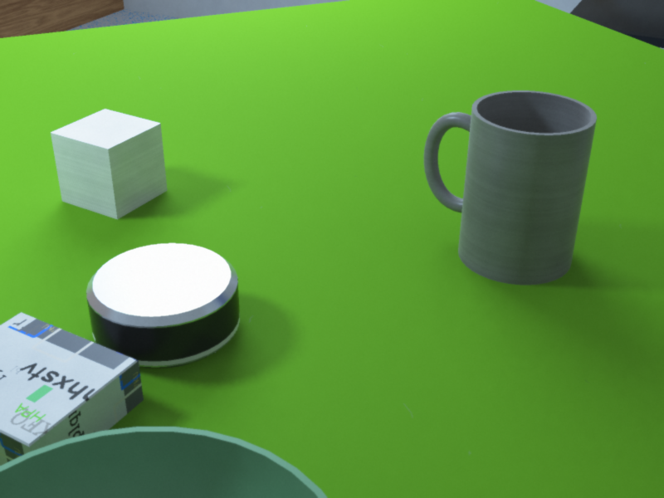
The z-distance from the camera to the block at (109, 163) is 60 cm.
The can at (164, 305) has a depth from the camera of 46 cm.
The Euclidean distance from the block at (109, 163) to the mug at (518, 183) measures 28 cm.
The distance between the lens and the mug at (518, 183) is 51 cm.
Checking point (74, 460) against the box at (58, 386), the farther from the camera turns out to be the box at (58, 386).
